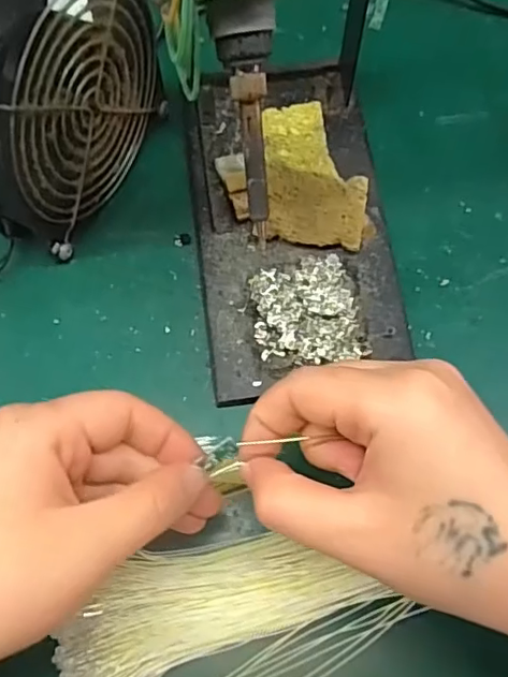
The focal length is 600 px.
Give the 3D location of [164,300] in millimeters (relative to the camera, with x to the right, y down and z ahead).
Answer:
(-48, -19, 322)

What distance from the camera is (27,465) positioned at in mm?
184

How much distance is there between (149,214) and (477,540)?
0.244m

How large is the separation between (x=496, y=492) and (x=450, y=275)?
0.570ft

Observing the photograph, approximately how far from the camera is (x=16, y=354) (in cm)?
31.4

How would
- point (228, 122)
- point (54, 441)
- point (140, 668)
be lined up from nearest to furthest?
point (54, 441) < point (140, 668) < point (228, 122)

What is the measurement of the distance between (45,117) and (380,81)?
0.665 feet

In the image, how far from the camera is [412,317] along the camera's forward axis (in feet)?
1.045

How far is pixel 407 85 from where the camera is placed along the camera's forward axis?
0.370m

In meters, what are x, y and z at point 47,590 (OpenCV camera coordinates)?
(-0.063, 0.077, 0.173)

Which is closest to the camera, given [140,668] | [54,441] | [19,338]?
[54,441]

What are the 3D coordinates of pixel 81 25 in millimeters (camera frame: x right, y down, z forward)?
(-73, -129, 261)

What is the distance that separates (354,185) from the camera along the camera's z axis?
32.0cm

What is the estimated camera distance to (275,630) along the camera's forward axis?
256mm

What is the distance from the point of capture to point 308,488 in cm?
19.6

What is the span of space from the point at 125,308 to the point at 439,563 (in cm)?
20.8

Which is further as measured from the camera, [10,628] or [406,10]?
[406,10]

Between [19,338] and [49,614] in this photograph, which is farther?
[19,338]

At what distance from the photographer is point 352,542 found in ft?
0.610

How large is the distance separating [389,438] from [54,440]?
0.107 meters

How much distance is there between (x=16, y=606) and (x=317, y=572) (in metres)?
0.142

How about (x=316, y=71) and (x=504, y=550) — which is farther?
(x=316, y=71)

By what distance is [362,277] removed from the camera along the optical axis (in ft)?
1.036
